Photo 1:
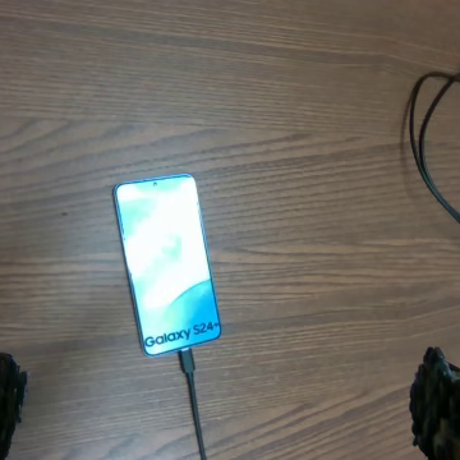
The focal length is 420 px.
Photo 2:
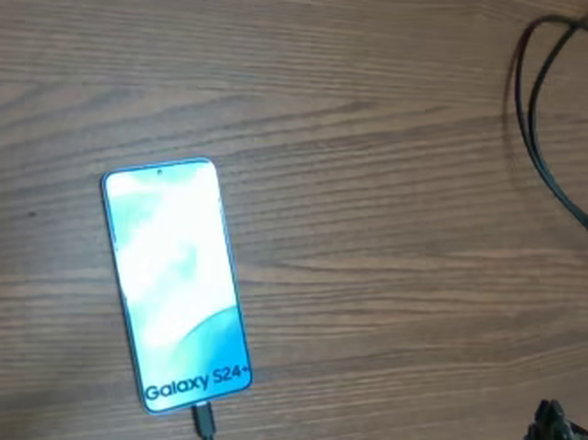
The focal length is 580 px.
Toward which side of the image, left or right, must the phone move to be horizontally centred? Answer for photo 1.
right
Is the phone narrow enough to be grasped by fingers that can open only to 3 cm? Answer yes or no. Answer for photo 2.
no
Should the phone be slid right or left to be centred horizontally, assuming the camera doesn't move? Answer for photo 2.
right
